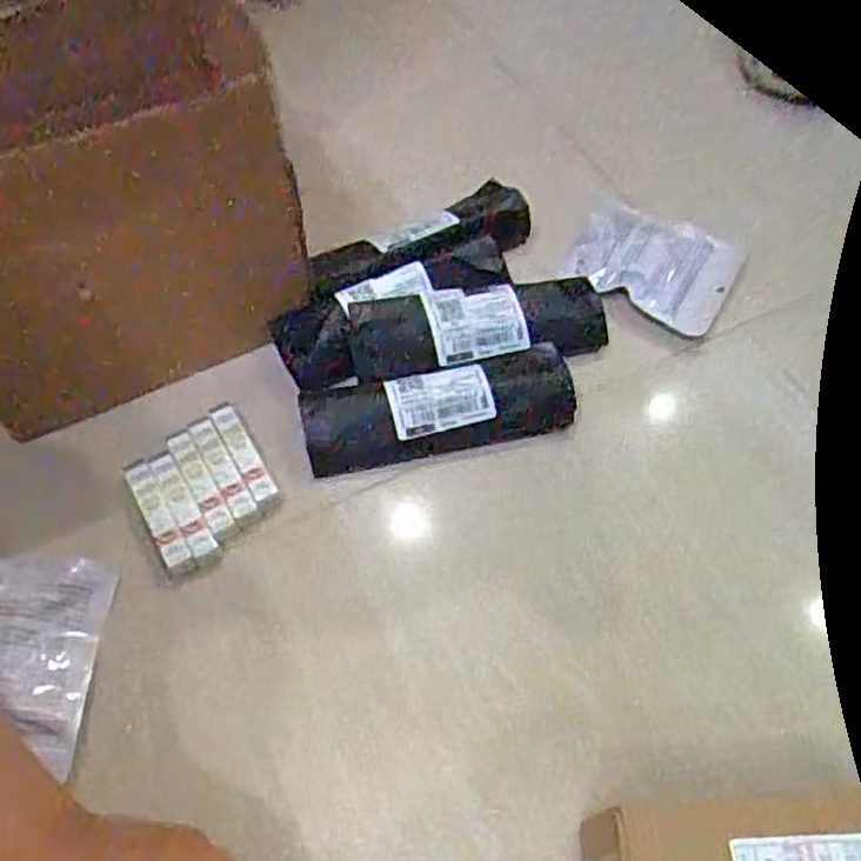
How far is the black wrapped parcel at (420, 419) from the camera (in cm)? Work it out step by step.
Edge pixels: (303, 437), (573, 381)
Real span ≈ 21.0 cm
Span in pixels = sqrt((573 - 303)^2 + (437 - 381)^2) = 276 px
Focal length ≈ 780 px
Depth = focal length * real span / span in pixels = 780 * 21.0 / 276 = 59.3 cm
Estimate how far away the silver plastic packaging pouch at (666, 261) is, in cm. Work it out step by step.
Edge pixels: (582, 231), (725, 302)
Real span ≈ 13.9 cm
Span in pixels = sqrt((725 - 582)^2 + (302 - 231)^2) = 160 px
Depth = focal length * real span / span in pixels = 780 * 13.9 / 160 = 67.8 cm
